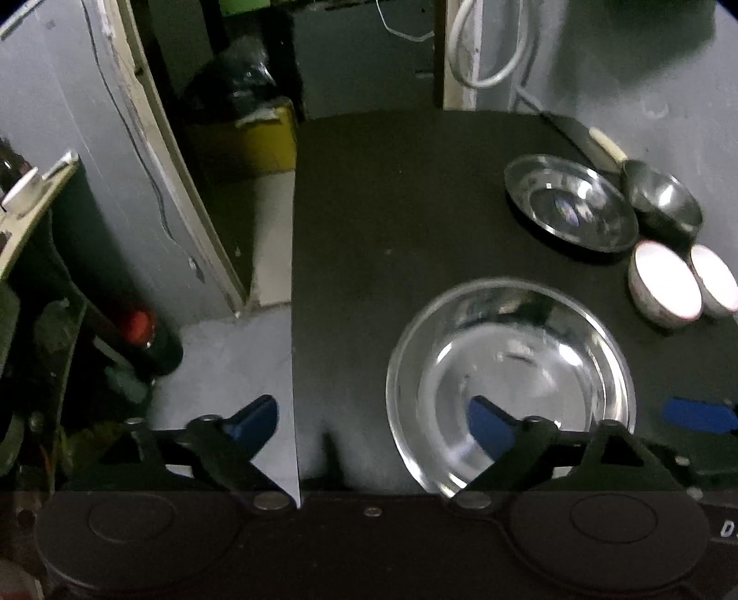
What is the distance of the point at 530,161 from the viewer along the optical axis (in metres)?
0.339

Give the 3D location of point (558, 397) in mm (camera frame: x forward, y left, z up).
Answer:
(203, -126, -55)

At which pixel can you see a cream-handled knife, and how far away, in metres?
[604, 143], 0.401 metres

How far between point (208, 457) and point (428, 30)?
120.2 cm

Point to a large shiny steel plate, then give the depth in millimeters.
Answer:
(508, 369), 217 millimeters

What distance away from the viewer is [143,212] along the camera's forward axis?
29.93 inches

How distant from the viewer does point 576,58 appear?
15.65 inches

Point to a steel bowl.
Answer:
(664, 199)

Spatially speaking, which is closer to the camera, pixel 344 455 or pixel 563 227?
pixel 344 455

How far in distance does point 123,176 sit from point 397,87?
34.63 inches

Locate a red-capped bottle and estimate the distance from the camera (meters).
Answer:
(139,328), 0.931 meters

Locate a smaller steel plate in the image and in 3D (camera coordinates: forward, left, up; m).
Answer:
[572,203], at (0.329, -0.229, 0.127)

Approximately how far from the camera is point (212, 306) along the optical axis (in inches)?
45.04

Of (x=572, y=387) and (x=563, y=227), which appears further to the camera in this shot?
(x=563, y=227)

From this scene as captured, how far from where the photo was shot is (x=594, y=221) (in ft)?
1.035

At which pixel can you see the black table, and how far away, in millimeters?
(392,208), 329 millimeters

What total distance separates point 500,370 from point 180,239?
95.6 cm

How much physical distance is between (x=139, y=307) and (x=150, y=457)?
123.2 centimetres

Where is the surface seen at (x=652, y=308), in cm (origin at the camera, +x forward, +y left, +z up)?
(22.2, -24.1, 0.6)

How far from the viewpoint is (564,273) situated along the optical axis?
10.87 inches

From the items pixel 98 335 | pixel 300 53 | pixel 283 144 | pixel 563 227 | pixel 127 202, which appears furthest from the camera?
pixel 283 144

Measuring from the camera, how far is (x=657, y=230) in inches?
11.12

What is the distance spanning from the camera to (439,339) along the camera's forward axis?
0.713 feet
